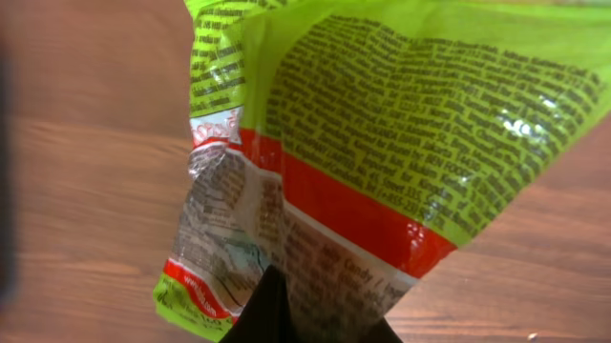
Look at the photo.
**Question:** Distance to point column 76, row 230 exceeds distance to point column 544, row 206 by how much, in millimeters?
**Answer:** The gap is 55mm.

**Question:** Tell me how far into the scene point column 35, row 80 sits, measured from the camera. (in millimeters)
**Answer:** 327mm or so.

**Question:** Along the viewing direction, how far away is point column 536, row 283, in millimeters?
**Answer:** It's about 326mm away.

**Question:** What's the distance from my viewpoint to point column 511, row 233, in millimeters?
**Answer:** The depth is 317mm.

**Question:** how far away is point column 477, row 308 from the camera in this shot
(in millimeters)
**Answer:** 338mm, roughly.

